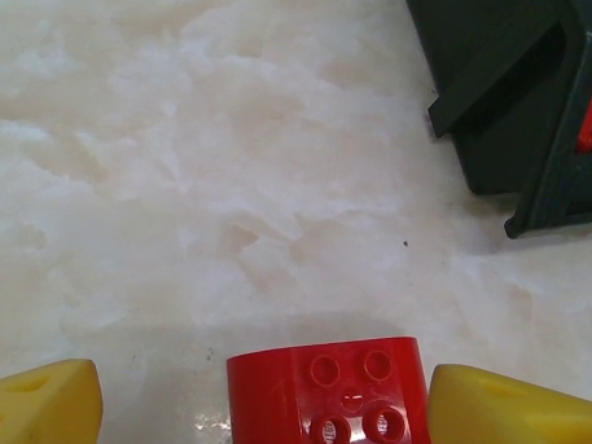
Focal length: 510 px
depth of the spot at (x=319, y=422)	14.0 cm.
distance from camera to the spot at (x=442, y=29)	21.3 cm.
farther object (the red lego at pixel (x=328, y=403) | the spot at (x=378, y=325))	The spot at (x=378, y=325).
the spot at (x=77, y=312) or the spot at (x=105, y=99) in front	The spot at (x=77, y=312).
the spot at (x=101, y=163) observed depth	17.1 cm.
